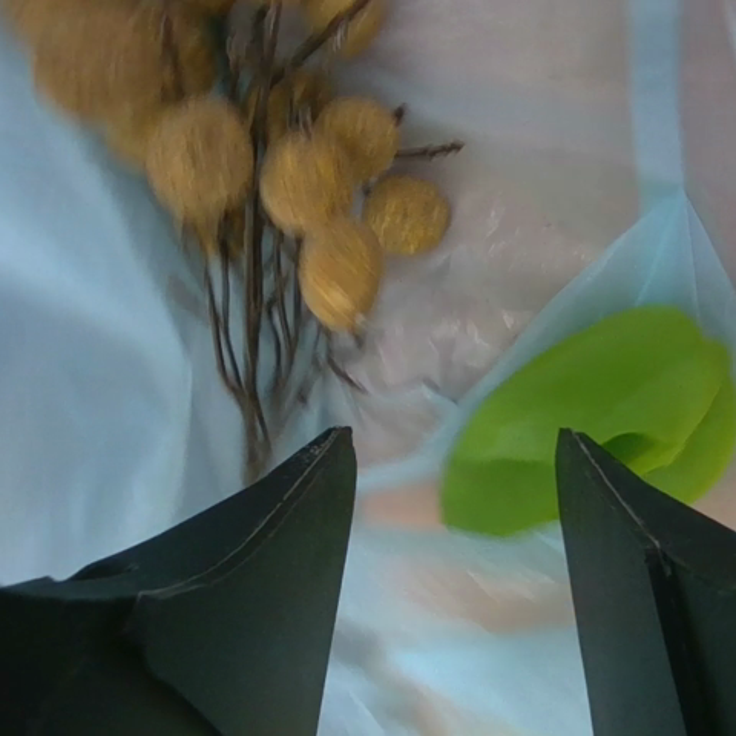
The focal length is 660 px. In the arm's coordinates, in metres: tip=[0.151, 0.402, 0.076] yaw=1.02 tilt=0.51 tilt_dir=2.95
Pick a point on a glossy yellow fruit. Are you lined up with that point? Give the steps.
Glossy yellow fruit: pixel (405, 213)
Going straight down, the gripper lands at: (494, 343)
Error right in the image ~ -0.025 m
Error up in the image ~ 0.040 m
Image right, in the arm's axes = (cos(yaw), sin(yaw)) = (cos(1.02), sin(1.02)) = (0.523, 0.852)
Image up, in the arm's axes = (-sin(yaw), cos(yaw)) = (-0.852, 0.523)
Move = error right * image right + error up * image up = -0.025 * (0.523, 0.852) + 0.040 * (-0.852, 0.523) = (-0.047, 0.000) m
Goal = tip + move = (0.151, 0.402) + (-0.047, 0.000) = (0.104, 0.402) m
Distance to move = sqrt((-0.047)**2 + 0.000**2) = 0.047 m
Lined up (within 0.02 m)? 0.047 >= 0.02, so no
